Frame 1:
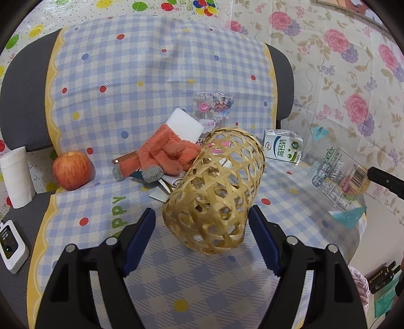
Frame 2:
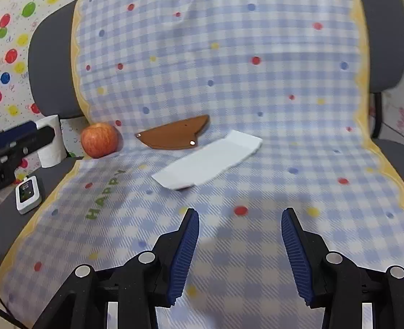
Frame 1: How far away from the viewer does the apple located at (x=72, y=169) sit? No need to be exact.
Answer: 8 inches.
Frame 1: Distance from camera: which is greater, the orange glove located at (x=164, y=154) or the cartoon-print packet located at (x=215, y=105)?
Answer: The cartoon-print packet.
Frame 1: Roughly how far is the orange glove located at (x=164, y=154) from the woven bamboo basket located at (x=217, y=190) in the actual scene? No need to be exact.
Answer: 5 inches.
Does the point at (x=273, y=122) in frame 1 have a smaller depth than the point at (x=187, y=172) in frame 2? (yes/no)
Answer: No.
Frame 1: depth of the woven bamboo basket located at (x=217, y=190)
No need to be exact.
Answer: 4 inches.
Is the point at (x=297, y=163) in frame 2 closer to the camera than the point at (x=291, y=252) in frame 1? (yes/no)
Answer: No.
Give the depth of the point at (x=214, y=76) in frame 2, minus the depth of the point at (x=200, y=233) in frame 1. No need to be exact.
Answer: 10 inches.
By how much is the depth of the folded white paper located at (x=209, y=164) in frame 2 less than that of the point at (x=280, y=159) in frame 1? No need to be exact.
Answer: 2 inches.
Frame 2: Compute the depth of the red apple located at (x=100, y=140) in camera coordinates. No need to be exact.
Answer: 16 inches.
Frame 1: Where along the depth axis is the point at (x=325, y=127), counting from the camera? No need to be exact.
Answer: 17 inches.
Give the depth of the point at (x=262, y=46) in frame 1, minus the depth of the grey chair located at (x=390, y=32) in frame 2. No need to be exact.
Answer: 4 inches.
